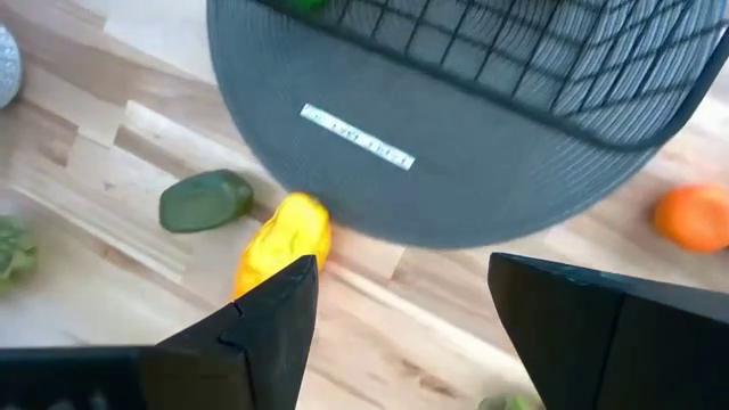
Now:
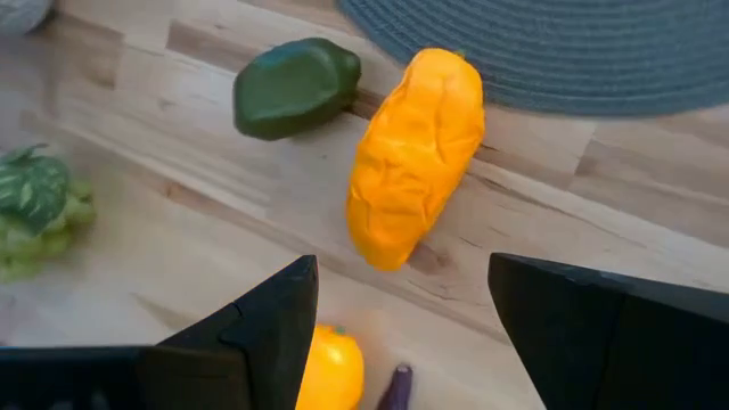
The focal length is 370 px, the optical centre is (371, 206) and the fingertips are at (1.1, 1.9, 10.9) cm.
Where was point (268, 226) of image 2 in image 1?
[181, 288]
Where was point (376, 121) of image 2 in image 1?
[254, 239]
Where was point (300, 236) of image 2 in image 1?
[204, 298]
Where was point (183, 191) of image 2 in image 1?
[117, 255]
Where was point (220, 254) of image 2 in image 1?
[142, 305]
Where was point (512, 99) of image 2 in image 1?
[353, 224]
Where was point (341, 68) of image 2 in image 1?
[238, 196]
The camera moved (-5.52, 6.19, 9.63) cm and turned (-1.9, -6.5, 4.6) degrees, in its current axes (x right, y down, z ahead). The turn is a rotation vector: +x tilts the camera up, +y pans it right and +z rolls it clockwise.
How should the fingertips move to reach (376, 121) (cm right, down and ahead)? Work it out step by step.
In image 1: (254, 239)
Lens distortion: small
Without the rotation = (254, 239) rotated by (1.9, 6.5, -4.6) degrees = (301, 233)
Parallax in y = 233 − 121 = 112 px
Pixels from centre = 233 − 206 = 27 px
Depth = (focal length × move down − pixels from centre × move ahead) / parallax = (370 × 6.19 − 27 × 9.63) / 112 = (2290.3 − 260.01) / 112 = 2030.29 / 112 = 18.1 cm
Right of the camera = (x − centre x) × depth / focal length = (376 − 371) × 18.1 / 370 = 0.2 cm
Down from the camera = (y − centre y) × depth / focal length = (121 − 206) × 18.1 / 370 = -4.2 cm
From the fingertips = (right, down, depth) − fingertips = (0.2, -4.2, 18.1) − (1.1, 1.9, 10.9) = (-0.9, -6.1, 7.2) cm
Would closing now pinch that exact spot? no
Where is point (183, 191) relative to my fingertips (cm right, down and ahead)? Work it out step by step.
In image 1: (117, 255)
Lens distortion: small
Without the rotation = (117, 255) rotated by (1.9, 6.5, -4.6) degrees = (179, 257)
Parallax in y = 257 − 191 = 66 px
Pixels from centre = 257 − 206 = 51 px
Depth = (focal length × move down − pixels from centre × move ahead) / parallax = (370 × 6.19 − 51 × 9.63) / 66 = (2290.3 − 491.13) / 66 = 1799.17 / 66 = 27.3 cm
Right of the camera = (x − centre x) × depth / focal length = (183 − 371) × 27.3 / 370 = -13.9 cm
Down from the camera = (y − centre y) × depth / focal length = (191 − 206) × 27.3 / 370 = -1.1 cm
From the fingertips = (right, down, depth) − fingertips = (-13.9, -1.1, 27.3) − (1.1, 1.9, 10.9) = (-15.0, -3.0, 16.4) cm
Would closing now pinch that exact spot? no
